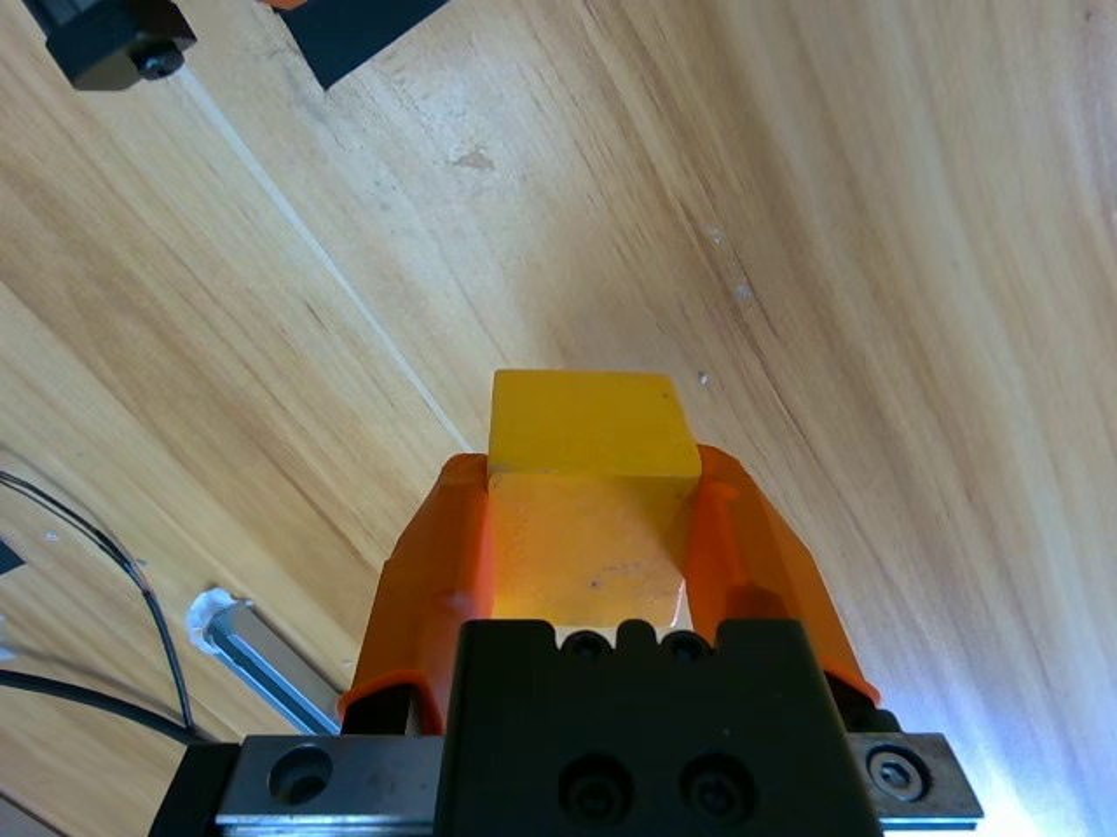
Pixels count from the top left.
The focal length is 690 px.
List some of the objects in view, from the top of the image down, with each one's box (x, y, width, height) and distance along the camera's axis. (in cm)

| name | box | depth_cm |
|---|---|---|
| black plastic part | [435, 621, 446, 216] | 6.9 |
| black plastic part | [342, 685, 77, 51] | 8.5 |

